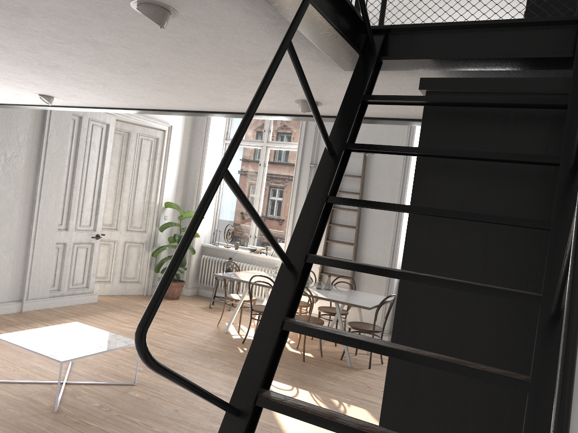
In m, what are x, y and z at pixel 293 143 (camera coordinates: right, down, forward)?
(0.08, -1.34, 8.69)

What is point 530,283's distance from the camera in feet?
6.07

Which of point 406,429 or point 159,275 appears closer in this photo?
point 406,429

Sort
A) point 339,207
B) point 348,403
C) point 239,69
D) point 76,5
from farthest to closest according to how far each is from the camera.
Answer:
point 339,207 > point 348,403 > point 239,69 > point 76,5

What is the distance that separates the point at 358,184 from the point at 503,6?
301cm

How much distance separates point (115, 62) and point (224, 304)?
186 inches

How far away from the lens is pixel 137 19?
2079 mm

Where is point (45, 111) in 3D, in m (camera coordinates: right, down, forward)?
(-3.12, -1.40, 6.40)

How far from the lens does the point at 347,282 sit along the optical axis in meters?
7.62

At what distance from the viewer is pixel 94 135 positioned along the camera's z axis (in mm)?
7198

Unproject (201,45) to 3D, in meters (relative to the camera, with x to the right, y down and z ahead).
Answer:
(-0.40, -0.81, 2.32)

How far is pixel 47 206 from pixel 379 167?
4666 mm

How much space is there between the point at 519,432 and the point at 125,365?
13.4 feet

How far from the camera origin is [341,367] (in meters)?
5.93

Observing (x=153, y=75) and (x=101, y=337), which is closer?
(x=153, y=75)

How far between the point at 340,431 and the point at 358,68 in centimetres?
142

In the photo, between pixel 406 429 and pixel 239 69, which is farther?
pixel 239 69

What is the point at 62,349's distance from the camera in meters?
4.06

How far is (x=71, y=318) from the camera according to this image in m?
6.47

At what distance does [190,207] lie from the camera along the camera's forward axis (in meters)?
9.03

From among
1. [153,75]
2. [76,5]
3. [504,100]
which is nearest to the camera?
[504,100]

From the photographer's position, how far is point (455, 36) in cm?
204

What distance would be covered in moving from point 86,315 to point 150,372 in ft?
7.41
